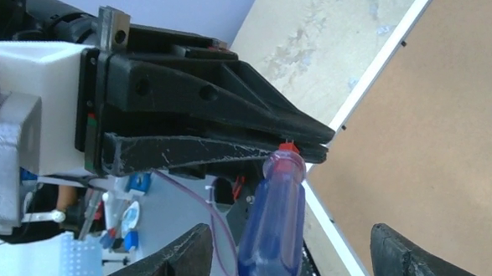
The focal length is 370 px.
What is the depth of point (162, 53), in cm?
19.7
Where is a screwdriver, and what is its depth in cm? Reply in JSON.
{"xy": [272, 235], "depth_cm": 11.3}
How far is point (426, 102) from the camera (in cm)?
35.7
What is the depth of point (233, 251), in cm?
59.1
